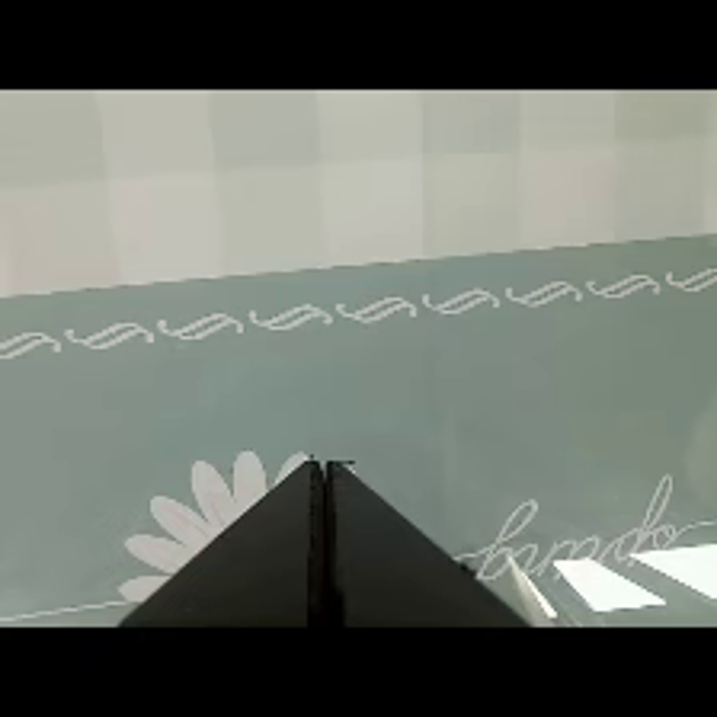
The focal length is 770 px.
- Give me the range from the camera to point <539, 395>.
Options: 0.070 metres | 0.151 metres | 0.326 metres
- 0.326 metres
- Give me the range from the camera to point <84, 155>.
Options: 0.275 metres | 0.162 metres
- 0.275 metres
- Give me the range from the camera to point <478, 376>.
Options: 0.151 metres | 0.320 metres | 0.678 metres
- 0.320 metres
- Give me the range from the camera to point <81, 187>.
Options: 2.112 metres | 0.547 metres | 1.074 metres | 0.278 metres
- 0.278 metres
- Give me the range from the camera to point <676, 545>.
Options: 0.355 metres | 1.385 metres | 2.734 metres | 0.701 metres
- 0.355 metres
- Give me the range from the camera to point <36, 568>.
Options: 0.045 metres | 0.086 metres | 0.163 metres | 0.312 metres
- 0.312 metres
